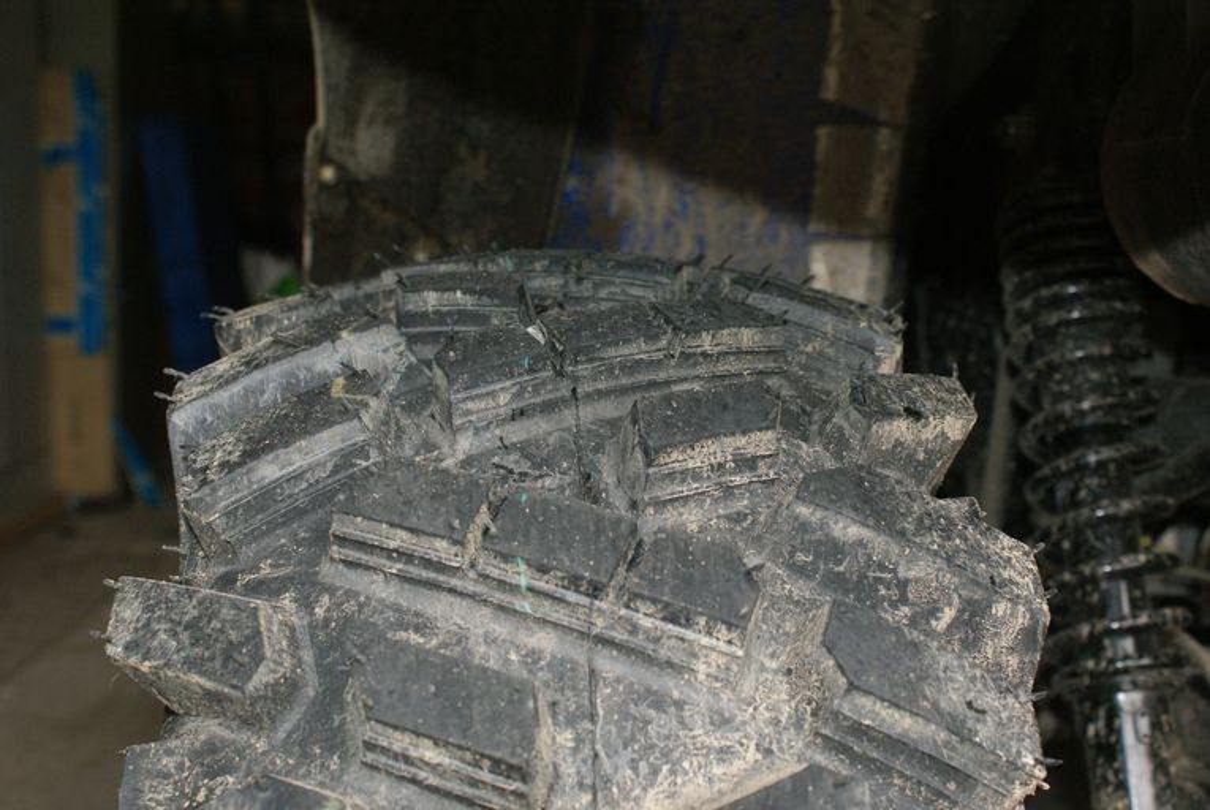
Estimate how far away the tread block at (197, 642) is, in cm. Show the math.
Opposite edges: (102, 635), (316, 678)
Real size ≈ 6.2 cm
Size in the image = √((316 − 102)² + (678 − 635)²) = 218 px
Focal length ≈ 1510 px
Distance = focal length × real size ÷ size in the image = 1510 × 6.2 ÷ 218 = 42.9 cm
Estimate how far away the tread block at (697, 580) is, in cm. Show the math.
Opposite edges: (629, 560), (754, 604)
Real size ≈ 3.8 cm
Size in the image = √((754 − 629)² + (604 − 560)²) = 133 px
Distance = focal length × real size ÷ size in the image = 1510 × 3.8 ÷ 133 = 43.1 cm
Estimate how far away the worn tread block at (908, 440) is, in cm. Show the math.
Opposite edges: (819, 429), (972, 429)
Real size ≈ 5.2 cm
Size in the image = 972 − 819 = 153 px
Distance = focal length × real size ÷ size in the image = 1510 × 5.2 ÷ 153 = 51.3 cm
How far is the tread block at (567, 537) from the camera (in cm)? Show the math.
Opposite edges: (488, 529), (626, 563)
Real size ≈ 4.1 cm
Size in the image = √((626 − 488)² + (563 − 529)²) = 142 px
Distance = focal length × real size ÷ size in the image = 1510 × 4.1 ÷ 142 = 43.6 cm
